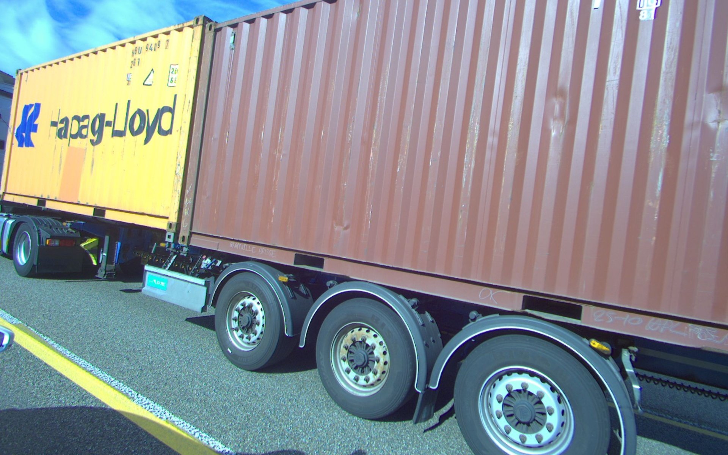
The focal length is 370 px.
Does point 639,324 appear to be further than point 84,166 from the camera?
No

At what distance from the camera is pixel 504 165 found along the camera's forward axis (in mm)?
2653

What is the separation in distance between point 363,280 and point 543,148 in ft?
5.52

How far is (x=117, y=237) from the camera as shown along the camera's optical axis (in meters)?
6.32

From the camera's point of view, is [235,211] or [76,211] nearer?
[235,211]

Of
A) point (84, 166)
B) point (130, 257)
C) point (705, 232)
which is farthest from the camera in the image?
point (130, 257)

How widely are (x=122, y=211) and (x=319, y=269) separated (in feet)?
10.6

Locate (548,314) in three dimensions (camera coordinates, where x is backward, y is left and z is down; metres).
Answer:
(-2.97, -1.46, 0.59)

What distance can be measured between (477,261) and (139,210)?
4534 millimetres

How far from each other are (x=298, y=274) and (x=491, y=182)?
6.88 feet

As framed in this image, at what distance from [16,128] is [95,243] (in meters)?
2.97

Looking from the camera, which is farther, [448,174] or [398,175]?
[398,175]

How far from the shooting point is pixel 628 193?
2.27m

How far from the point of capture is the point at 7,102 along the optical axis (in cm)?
853

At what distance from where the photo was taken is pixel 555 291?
8.57 ft

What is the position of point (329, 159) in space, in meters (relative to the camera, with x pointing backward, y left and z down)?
(-3.40, 0.33, -0.68)

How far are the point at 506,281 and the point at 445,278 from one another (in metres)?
0.44

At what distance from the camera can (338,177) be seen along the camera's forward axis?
134 inches

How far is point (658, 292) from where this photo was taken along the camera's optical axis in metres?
2.17

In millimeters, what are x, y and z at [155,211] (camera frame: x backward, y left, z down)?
(-4791, 2691, -331)

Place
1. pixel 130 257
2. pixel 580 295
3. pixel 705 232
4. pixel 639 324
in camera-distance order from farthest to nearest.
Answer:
pixel 130 257 → pixel 580 295 → pixel 639 324 → pixel 705 232

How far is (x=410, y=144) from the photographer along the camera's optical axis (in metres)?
3.03

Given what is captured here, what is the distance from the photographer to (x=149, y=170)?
493 centimetres
